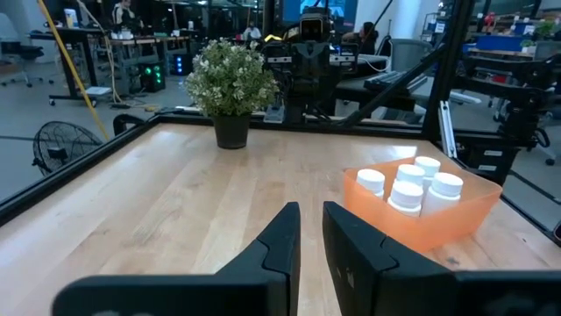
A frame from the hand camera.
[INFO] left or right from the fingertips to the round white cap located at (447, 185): right
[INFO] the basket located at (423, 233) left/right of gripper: right
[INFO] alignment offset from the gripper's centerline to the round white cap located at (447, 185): 19.9 cm right / 9.6 cm down
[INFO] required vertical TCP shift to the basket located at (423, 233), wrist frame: 13.0 cm down
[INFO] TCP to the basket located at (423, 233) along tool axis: 17.7 cm
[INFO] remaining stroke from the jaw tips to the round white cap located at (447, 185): 23.2 cm
